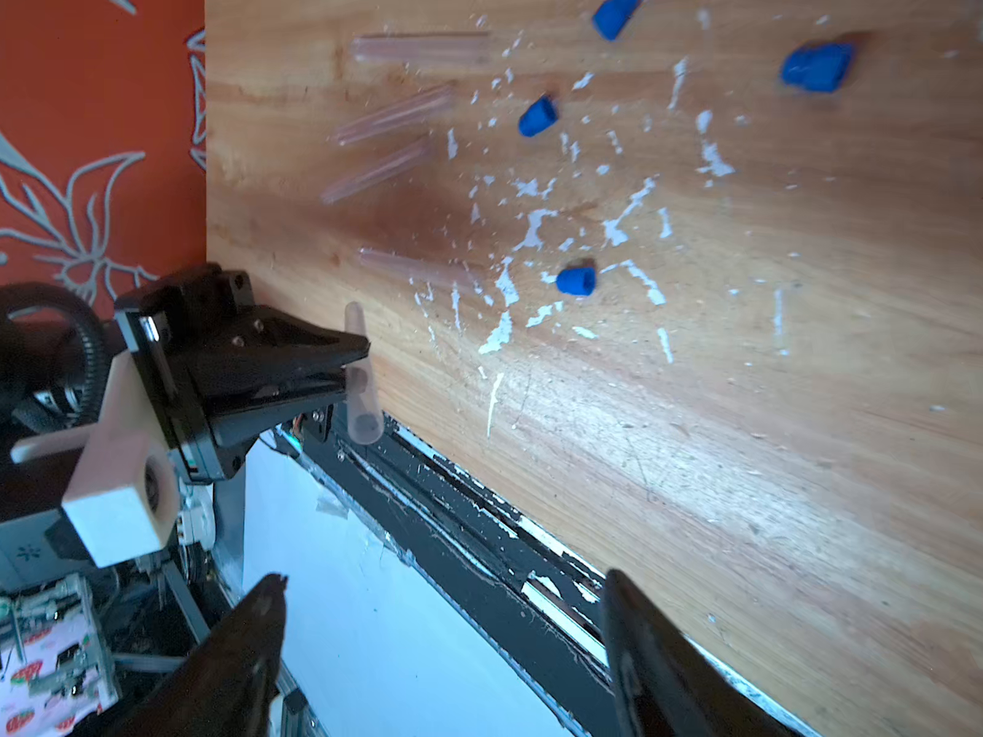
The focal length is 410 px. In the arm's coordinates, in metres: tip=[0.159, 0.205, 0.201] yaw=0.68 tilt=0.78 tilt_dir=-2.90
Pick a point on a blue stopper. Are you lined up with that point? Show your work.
Blue stopper: pixel (574, 280)
Spot straight below the gripper: (671, 414)
Offset right in the image ≈ -0.057 m
Offset up in the image ≈ 0.071 m
Image right, in the arm's axes = (cos(yaw), sin(yaw)) = (cos(0.68), sin(0.68)) = (0.778, 0.629)
Image up, in the arm's axes = (-sin(yaw), cos(yaw)) = (-0.629, 0.778)
Move = offset right * image right + offset up * image up = -0.057 * (0.778, 0.629) + 0.071 * (-0.629, 0.778) = (-0.089, 0.019) m
Target = tip + move = (0.159, 0.205) + (-0.089, 0.019) = (0.070, 0.224) m
Length of the move = sqrt((-0.089)^2 + 0.019^2) = 0.091 m
Lined up (within 0.02 m)? 0.091 >= 0.02, so no
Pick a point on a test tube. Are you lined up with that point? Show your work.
Test tube: pixel (427, 103)
Spot straight below the gripper: (671, 414)
Offset right in the image ≈ -0.189 m
Offset up in the image ≈ 0.198 m
Image right, in the arm's axes = (cos(yaw), sin(yaw)) = (cos(0.68), sin(0.68)) = (0.778, 0.629)
Image up, in the arm's axes = (-sin(yaw), cos(yaw)) = (-0.629, 0.778)
Move = offset right * image right + offset up * image up = -0.189 * (0.778, 0.629) + 0.198 * (-0.629, 0.778) = (-0.272, 0.035) m
Target = tip + move = (0.159, 0.205) + (-0.272, 0.035) = (-0.113, 0.240) m
Length of the move = sqrt((-0.272)^2 + 0.035^2) = 0.274 m
Lined up (within 0.02 m)? 0.274 >= 0.02, so no
